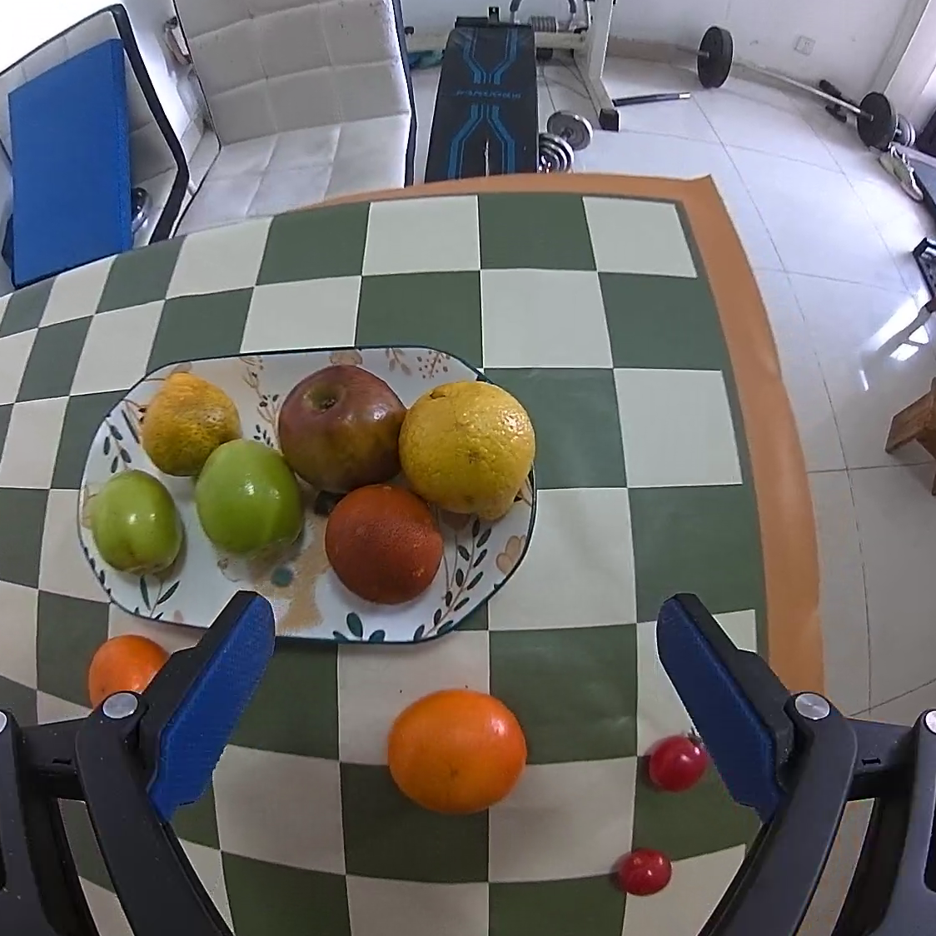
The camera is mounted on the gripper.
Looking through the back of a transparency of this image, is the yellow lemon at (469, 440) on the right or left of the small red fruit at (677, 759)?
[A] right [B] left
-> A
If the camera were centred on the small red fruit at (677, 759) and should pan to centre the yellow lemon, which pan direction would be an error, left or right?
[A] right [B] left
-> A
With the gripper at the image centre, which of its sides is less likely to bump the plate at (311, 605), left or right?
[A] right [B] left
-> A
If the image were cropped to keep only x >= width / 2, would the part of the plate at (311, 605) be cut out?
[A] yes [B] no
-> A
